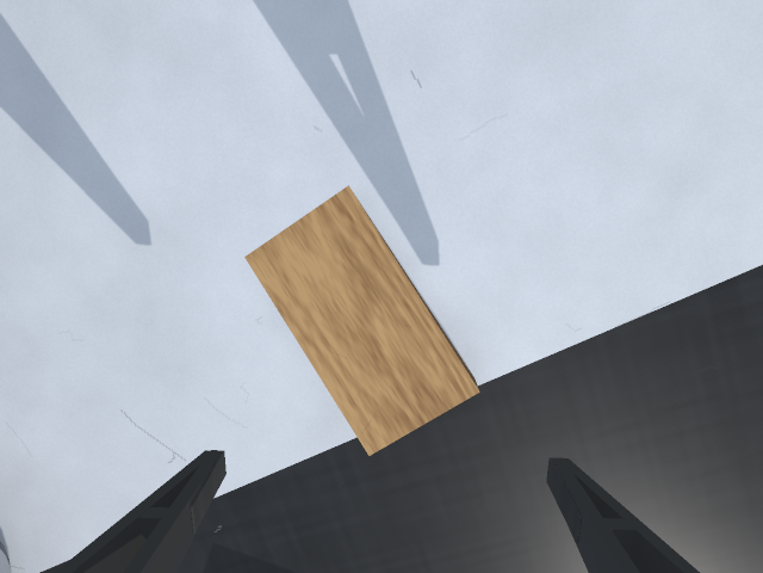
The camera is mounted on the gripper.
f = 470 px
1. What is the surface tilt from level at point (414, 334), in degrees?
Roughly 9 deg
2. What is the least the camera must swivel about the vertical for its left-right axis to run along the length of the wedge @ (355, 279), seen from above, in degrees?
Roughly 57 deg
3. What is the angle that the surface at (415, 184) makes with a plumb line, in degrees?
Roughly 90 deg
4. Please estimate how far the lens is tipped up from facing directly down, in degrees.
Roughly 11 deg
